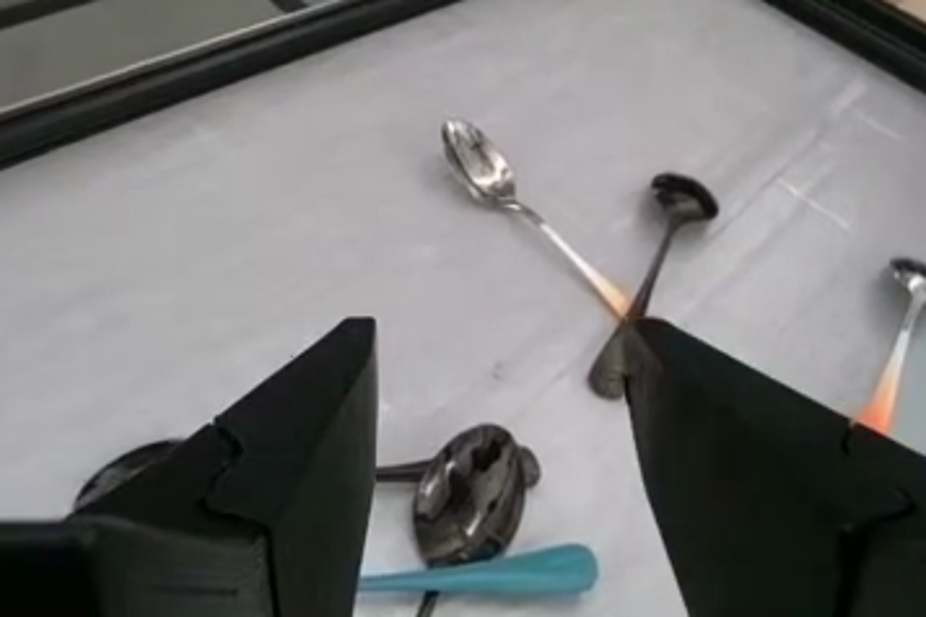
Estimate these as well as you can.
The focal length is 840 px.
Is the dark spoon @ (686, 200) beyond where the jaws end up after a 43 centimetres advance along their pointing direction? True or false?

False

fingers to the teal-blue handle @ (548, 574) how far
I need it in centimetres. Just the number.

21.8

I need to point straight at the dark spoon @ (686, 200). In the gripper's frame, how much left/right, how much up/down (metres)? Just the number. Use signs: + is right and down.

(+0.130, +0.096)

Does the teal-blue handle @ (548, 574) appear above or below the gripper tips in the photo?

Below

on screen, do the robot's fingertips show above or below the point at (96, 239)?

Below

